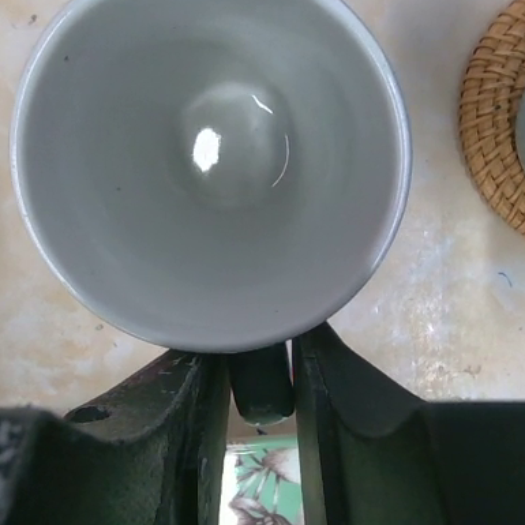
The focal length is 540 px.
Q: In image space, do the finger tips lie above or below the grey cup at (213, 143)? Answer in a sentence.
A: In the picture, the finger tips are below the grey cup at (213, 143).
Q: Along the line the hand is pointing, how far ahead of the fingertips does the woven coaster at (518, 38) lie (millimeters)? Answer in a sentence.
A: The forward distance from the fingertips along the gripper's axis to the woven coaster at (518, 38) is 86 millimeters.
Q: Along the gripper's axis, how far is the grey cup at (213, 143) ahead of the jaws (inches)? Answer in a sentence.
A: Along where the gripper points, the separation between its tips and the grey cup at (213, 143) is 1.0 inches.
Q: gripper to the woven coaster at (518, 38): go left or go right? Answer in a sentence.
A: With the gripper as reference, the woven coaster at (518, 38) sits to the right.
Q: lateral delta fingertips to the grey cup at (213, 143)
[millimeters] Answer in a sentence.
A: The arm's lateral step to align the jaws with the grey cup at (213, 143) is 12 millimeters left.
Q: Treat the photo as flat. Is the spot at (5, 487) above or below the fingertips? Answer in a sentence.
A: The spot at (5, 487) appears below the fingertips in the photo.
